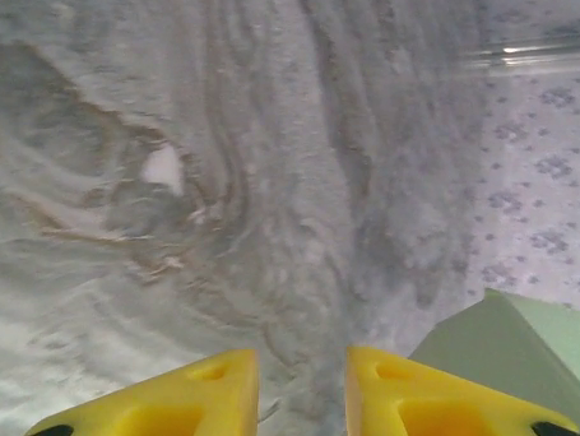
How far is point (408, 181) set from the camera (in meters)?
0.446

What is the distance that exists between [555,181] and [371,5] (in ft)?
1.747

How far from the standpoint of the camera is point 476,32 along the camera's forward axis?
0.658 meters

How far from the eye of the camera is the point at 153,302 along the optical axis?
19.3 cm

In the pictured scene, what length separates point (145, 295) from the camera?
189 millimetres

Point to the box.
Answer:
[565,353]

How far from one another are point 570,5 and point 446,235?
15.81 inches

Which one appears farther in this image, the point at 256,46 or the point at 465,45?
the point at 465,45

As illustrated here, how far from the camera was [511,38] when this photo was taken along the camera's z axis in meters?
0.786

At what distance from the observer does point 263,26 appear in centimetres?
23.9

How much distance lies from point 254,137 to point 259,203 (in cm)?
3.3

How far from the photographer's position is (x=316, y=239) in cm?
30.3

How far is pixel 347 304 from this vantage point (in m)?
0.350

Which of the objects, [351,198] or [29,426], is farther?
[351,198]

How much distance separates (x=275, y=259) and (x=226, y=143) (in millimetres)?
73

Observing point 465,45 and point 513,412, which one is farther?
point 465,45

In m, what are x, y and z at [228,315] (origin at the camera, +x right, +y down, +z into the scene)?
(-0.028, 0.045, 0.234)

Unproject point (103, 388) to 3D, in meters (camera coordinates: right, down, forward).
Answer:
(-0.064, 0.059, 0.176)
